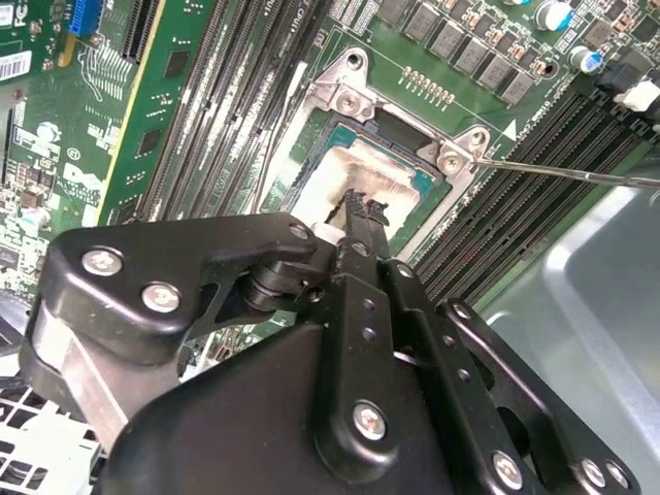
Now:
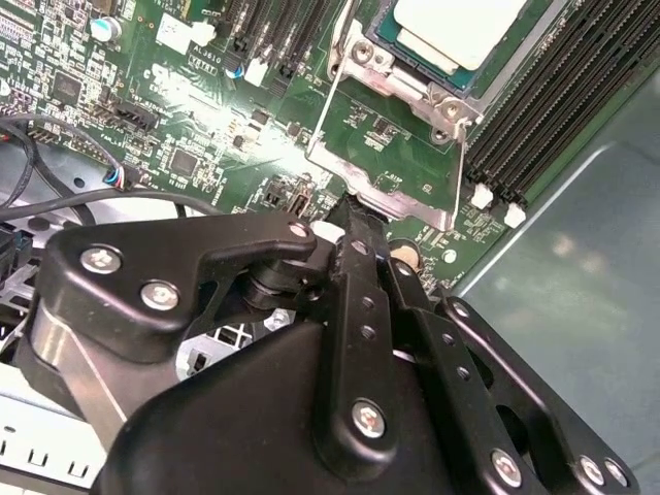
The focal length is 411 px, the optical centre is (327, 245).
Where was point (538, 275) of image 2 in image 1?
hidden
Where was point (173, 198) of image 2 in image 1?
hidden
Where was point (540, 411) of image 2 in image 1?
on the gripper
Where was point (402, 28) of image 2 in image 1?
hidden
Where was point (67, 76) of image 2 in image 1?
[6, 248]
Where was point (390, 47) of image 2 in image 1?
hidden
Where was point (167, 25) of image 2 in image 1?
[90, 213]
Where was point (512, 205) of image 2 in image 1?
hidden
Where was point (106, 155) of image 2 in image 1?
hidden
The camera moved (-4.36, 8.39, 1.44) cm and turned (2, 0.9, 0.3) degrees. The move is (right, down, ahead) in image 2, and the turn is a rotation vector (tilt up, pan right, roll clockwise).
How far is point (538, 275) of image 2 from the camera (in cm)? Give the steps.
In image 1: hidden, so can't triangulate
Depth by eye ≈ 20.7 cm
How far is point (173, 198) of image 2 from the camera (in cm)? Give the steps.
In image 1: hidden, so can't triangulate
Depth by eye ≈ 20.3 cm
